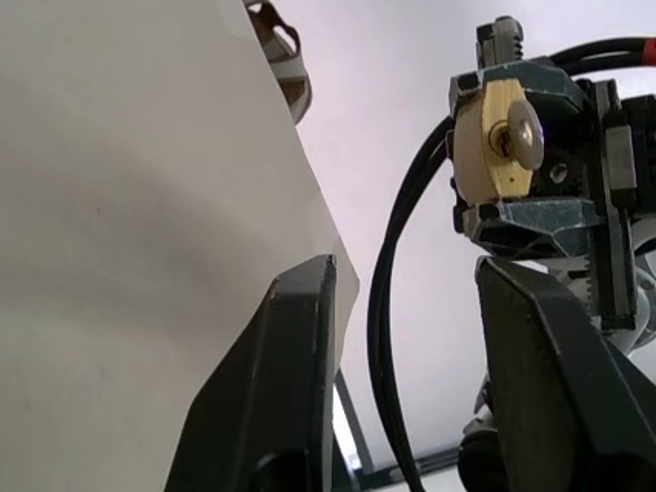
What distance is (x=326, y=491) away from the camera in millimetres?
69

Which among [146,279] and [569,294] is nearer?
[569,294]

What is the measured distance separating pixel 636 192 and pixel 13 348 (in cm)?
19.8

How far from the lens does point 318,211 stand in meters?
0.644

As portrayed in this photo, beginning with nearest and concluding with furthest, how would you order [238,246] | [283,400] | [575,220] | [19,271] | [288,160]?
[283,400], [575,220], [19,271], [238,246], [288,160]

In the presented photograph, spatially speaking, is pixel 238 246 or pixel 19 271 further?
pixel 238 246

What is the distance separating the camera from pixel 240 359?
7.4cm

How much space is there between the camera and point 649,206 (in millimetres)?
183

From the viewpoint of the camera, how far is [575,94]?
6.87 inches

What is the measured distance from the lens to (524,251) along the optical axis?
162 millimetres

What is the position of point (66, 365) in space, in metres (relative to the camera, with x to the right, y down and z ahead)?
(-0.089, 0.041, 0.210)

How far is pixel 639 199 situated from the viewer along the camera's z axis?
0.597 ft

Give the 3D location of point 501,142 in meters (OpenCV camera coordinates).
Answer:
(0.037, -0.022, 0.127)

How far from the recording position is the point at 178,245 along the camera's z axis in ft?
1.053

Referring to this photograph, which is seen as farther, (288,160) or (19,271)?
(288,160)

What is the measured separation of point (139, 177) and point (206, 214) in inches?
2.71

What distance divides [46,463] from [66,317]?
0.053 metres

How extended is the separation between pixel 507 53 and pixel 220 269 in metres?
0.217

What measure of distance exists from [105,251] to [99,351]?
46 mm

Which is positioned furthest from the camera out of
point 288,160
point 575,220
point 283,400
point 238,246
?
point 288,160

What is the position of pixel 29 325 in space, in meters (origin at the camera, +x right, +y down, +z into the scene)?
(-0.097, 0.026, 0.200)

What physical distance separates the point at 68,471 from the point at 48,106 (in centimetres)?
14.7

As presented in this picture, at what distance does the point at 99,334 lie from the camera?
0.764 ft
